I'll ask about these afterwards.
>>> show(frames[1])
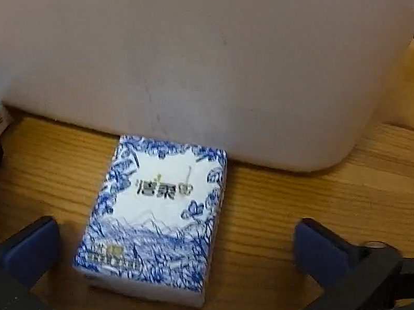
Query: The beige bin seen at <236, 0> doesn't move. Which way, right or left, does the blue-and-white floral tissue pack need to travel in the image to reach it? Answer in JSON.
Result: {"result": "right"}
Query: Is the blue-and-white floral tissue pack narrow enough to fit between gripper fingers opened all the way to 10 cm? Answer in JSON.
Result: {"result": true}
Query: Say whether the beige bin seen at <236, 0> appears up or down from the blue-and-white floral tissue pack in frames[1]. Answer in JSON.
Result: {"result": "up"}
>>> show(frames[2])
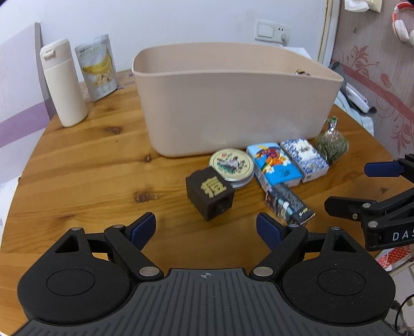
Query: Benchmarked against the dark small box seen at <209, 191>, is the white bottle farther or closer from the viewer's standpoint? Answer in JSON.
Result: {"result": "farther"}
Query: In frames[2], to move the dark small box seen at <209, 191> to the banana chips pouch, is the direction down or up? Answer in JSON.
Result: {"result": "up"}
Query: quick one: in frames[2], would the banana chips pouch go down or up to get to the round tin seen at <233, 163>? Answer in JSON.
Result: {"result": "down"}
